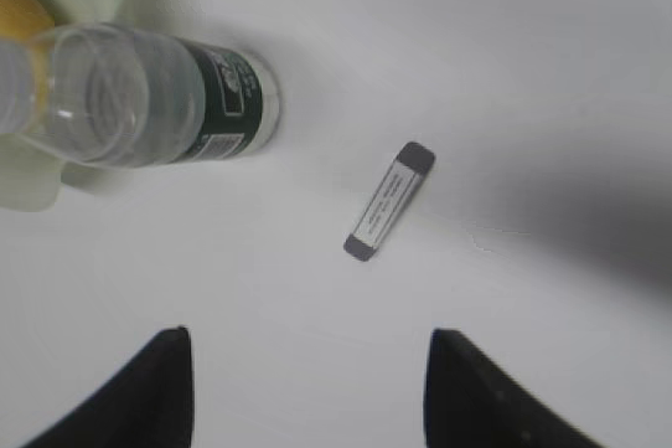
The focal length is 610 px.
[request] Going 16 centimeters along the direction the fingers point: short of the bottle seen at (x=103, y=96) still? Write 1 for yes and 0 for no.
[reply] 0
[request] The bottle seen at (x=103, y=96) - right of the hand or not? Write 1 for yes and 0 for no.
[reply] 0
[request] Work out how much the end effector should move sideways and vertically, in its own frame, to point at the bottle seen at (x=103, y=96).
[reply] left by 7.1 centimeters and up by 3.5 centimeters
